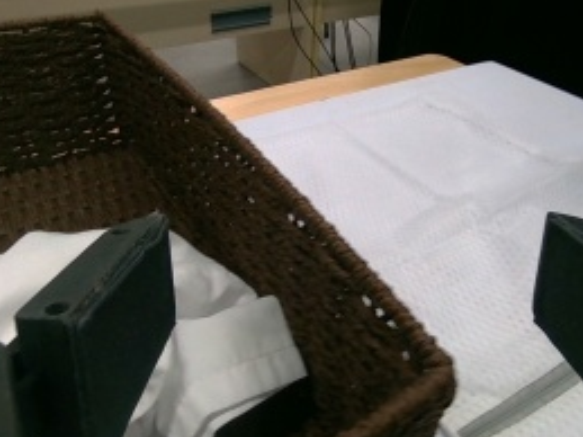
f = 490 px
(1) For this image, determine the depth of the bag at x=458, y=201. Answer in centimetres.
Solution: 39.7 cm
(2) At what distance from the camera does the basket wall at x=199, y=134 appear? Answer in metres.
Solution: 0.264 m
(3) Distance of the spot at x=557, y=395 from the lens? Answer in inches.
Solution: 10.2 in
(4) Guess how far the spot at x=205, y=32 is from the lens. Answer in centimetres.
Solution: 151.9 cm
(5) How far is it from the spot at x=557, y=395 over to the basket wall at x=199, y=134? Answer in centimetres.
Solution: 23.9 cm
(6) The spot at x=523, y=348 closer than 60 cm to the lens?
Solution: yes
